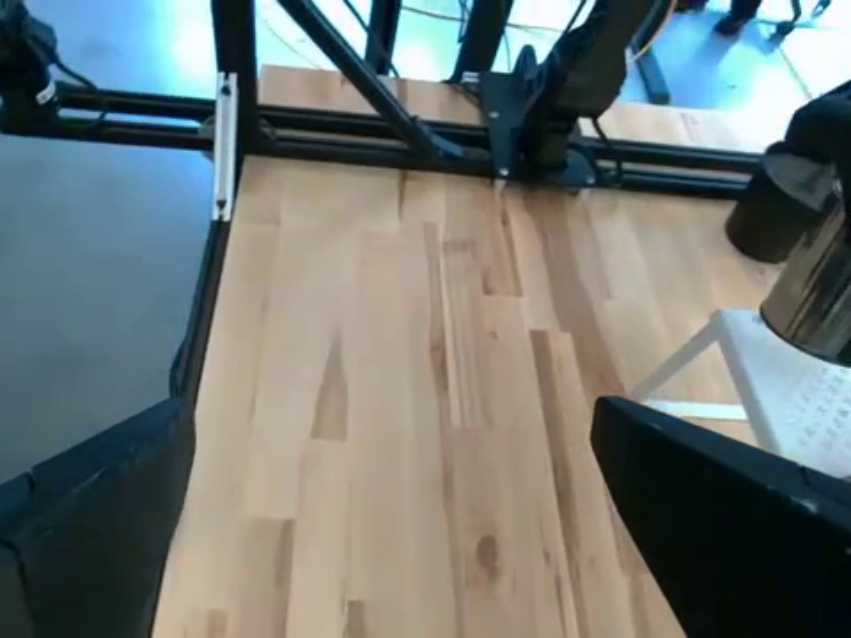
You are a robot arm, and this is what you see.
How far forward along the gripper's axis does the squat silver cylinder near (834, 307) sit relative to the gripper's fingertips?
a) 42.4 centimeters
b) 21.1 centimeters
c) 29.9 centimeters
b
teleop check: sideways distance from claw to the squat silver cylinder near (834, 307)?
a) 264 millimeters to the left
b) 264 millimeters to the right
b
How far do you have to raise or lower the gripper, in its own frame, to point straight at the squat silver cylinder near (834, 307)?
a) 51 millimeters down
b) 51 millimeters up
a
